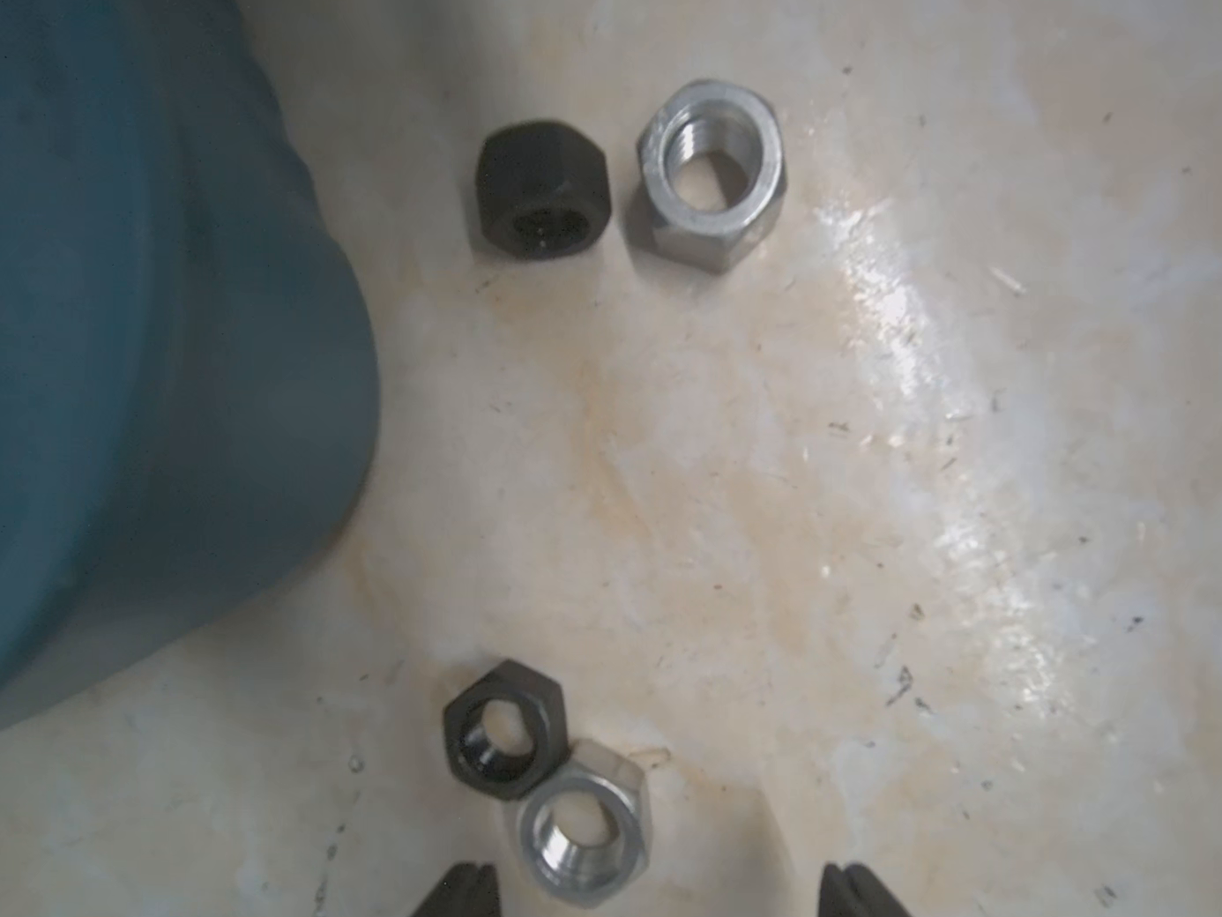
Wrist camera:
The breadth of the silver nut located at (718,119) is about 2.3 centimeters.
In this image, the depth of the silver nut located at (718,119) is roughly 10.1 centimeters.
